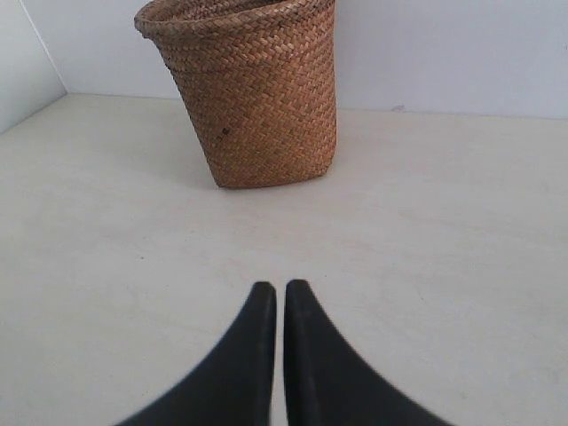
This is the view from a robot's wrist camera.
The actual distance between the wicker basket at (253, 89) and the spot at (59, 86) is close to 78 cm.
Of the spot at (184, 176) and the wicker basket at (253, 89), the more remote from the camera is the spot at (184, 176).
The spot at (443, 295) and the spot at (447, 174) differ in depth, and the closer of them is the spot at (443, 295).
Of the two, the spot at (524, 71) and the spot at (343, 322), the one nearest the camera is the spot at (343, 322).
